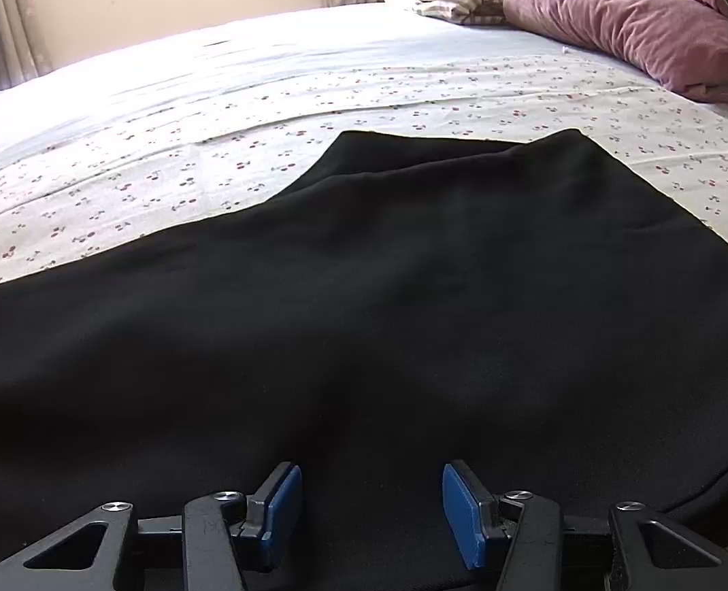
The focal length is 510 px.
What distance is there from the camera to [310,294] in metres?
0.219

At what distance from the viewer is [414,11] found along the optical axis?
3.628ft

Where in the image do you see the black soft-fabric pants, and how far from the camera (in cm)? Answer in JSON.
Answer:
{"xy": [344, 317], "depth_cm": 20.5}

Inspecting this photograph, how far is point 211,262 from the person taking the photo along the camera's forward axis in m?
0.240

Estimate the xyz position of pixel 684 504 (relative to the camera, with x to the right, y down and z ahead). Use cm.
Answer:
(10.1, 6.3, 12.6)

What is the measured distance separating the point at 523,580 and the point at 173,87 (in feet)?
2.461

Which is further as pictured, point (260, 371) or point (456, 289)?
point (456, 289)

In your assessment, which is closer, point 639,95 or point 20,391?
point 20,391

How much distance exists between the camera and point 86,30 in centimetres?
187.2

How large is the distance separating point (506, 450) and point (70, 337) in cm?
18.2

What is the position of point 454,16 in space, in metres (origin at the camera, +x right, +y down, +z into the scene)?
(0.184, -0.590, 0.938)

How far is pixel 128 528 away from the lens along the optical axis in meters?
0.079

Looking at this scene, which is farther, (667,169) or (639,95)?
(639,95)

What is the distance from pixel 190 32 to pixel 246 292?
1341 mm

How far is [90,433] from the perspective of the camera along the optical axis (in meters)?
0.156

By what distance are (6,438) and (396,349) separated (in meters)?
0.158

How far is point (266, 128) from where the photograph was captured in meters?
0.443

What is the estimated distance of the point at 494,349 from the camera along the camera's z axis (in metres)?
0.194
